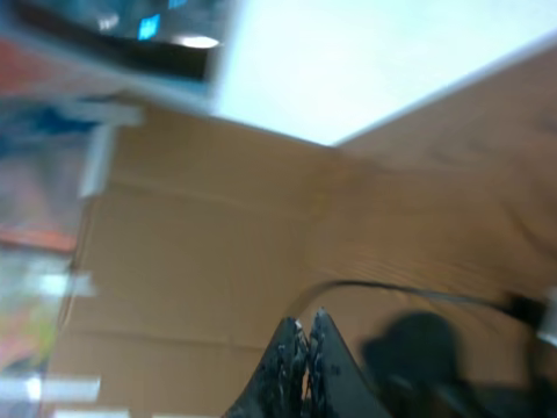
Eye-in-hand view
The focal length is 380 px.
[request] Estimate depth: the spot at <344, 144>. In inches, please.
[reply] approx. 40.4 in
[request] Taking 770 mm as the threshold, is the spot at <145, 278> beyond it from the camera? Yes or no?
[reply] yes
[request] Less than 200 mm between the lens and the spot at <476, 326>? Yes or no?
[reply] no
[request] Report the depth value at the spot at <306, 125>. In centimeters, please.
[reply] approx. 99.3 cm
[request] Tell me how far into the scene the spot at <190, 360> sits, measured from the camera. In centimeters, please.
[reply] approx. 101.9 cm
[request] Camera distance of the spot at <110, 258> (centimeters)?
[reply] approx. 98.4 cm
